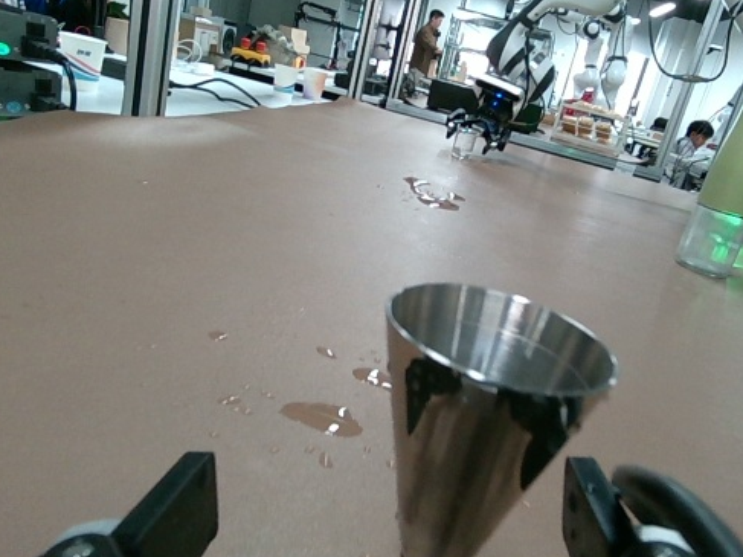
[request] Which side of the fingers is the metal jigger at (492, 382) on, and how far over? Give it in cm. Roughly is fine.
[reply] 2 cm right
